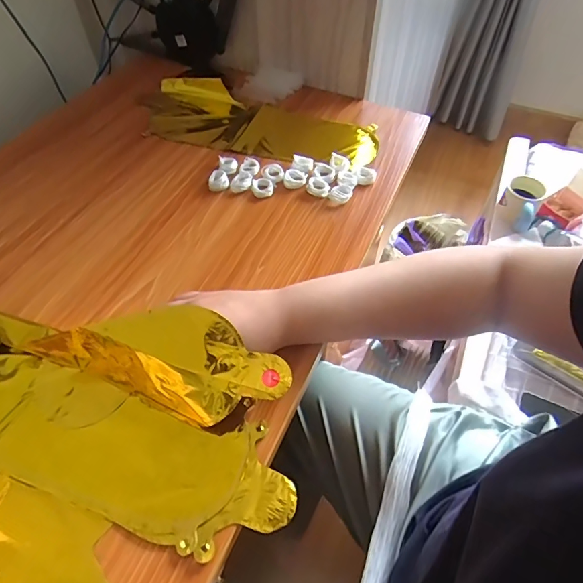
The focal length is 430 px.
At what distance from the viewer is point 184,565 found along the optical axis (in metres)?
0.32

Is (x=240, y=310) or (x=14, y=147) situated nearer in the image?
(x=240, y=310)

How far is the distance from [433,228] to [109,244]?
1.06m

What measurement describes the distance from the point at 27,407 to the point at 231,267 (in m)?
0.23

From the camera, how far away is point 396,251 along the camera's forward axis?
3.947 feet

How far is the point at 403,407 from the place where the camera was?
23.89 inches

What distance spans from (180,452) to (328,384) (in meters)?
0.30

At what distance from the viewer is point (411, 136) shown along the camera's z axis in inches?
26.11

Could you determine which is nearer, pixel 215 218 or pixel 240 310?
pixel 240 310

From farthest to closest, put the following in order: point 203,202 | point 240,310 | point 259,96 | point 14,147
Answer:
1. point 259,96
2. point 14,147
3. point 203,202
4. point 240,310

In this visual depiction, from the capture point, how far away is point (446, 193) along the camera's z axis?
1657mm

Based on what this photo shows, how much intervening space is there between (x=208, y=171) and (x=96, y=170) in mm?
159

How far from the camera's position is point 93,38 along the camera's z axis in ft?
2.76

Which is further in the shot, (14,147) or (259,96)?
(259,96)

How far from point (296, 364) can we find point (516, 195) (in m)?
0.78

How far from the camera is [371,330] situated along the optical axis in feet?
1.40

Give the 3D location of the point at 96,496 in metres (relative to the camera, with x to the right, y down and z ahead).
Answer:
(-0.153, 0.159, 0.350)

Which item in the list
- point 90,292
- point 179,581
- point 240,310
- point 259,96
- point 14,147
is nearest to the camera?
point 179,581

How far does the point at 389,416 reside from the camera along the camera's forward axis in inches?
23.70

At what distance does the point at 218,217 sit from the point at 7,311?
0.24m

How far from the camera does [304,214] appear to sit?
525 millimetres

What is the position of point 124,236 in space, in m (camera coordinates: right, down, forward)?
(-0.204, -0.068, 0.518)

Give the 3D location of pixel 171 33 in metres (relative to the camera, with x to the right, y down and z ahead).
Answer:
(-0.209, -0.450, 0.705)
